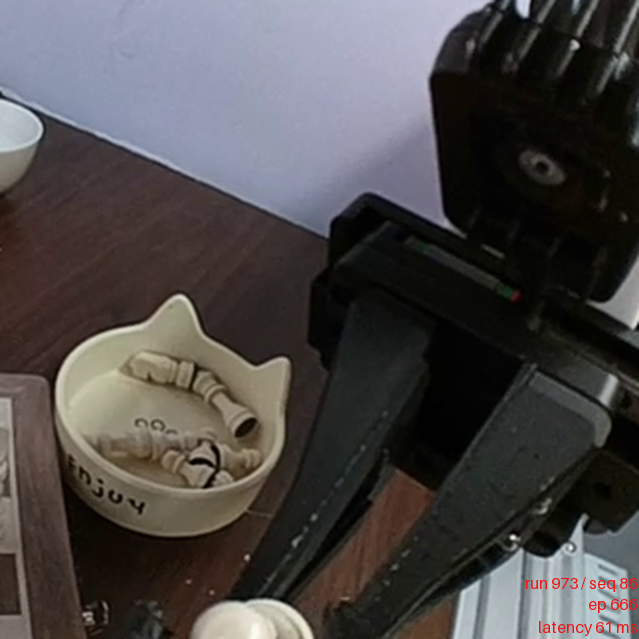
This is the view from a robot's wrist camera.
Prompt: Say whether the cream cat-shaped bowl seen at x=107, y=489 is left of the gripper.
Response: yes

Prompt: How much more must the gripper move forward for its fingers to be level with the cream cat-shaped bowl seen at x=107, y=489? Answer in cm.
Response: Measured along the approach axis, the fingertips are short of the cream cat-shaped bowl seen at x=107, y=489 by 17.9 cm.

